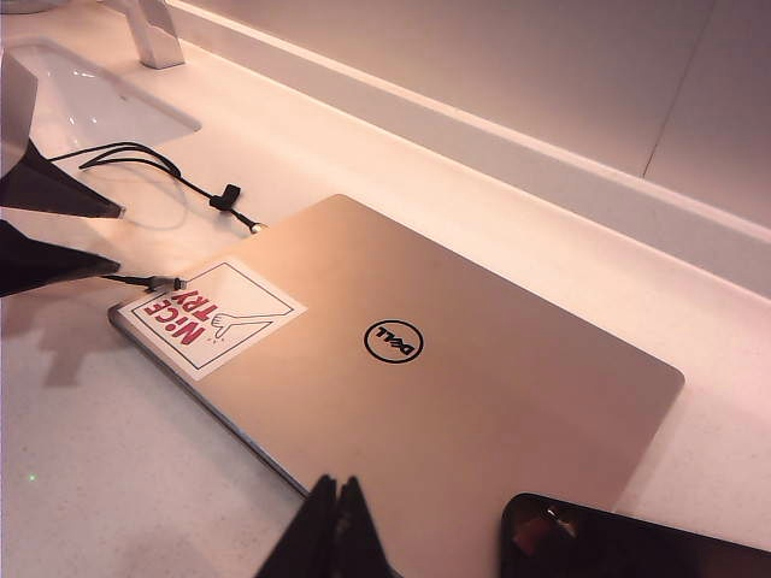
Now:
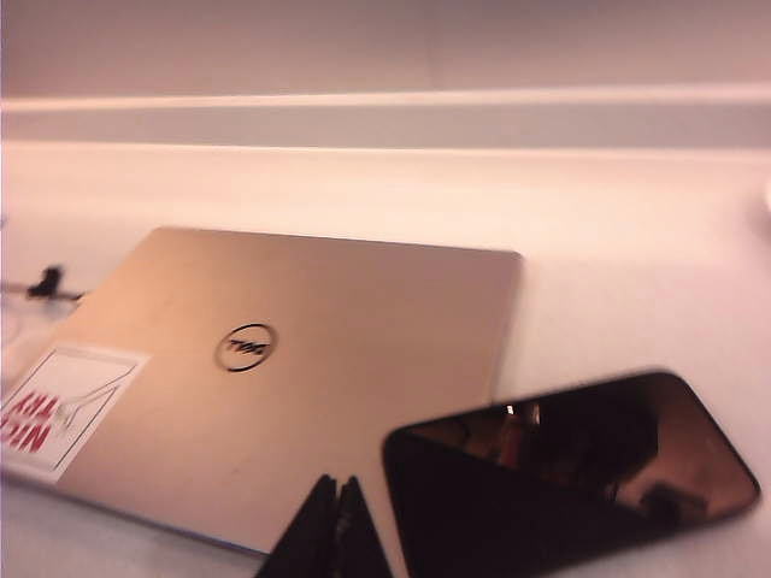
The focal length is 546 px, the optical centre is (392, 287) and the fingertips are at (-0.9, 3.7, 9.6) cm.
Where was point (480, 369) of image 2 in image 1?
[617, 473]
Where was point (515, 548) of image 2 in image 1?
out of view
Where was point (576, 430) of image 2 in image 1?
out of view
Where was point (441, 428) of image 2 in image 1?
[577, 520]
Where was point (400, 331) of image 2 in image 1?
[544, 398]
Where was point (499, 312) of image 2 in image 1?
[648, 425]
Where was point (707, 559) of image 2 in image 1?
out of view
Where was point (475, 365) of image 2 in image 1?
[613, 467]
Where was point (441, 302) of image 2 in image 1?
[593, 388]
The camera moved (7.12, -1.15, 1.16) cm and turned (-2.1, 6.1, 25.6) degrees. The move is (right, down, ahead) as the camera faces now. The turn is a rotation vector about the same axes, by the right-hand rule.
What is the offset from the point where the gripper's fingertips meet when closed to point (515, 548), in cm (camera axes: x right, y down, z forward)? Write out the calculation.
Match in image 1: out of view, so can't triangulate
Depth ≈ 24.6 cm
Right of the camera = (x − centre x) × depth / focal length = (515 − 392) × 24.6 / 546 = 5.5 cm
Down from the camera = (y − centre y) × depth / focal length = (548 − 287) × 24.6 / 546 = 11.8 cm
From the fingertips = (right, down, depth) − fingertips = (5.5, 11.8, 24.6) − (-0.9, 3.7, 9.6) = (6.4, 8.1, 15.0) cm
Is that point where the fingertips would close? no
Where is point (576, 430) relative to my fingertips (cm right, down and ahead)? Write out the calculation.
Match in image 1: out of view, so can't triangulate
Depth ≈ 28.2 cm
Right of the camera = (x − centre x) × depth / focal length = (576 − 392) × 28.2 / 546 = 9.5 cm
Down from the camera = (y − centre y) × depth / focal length = (430 − 287) × 28.2 / 546 = 7.4 cm
From the fingertips = (right, down, depth) − fingertips = (9.5, 7.4, 28.2) − (-0.9, 3.7, 9.6) = (10.4, 3.7, 18.6) cm
Is that point where the fingertips would close? no
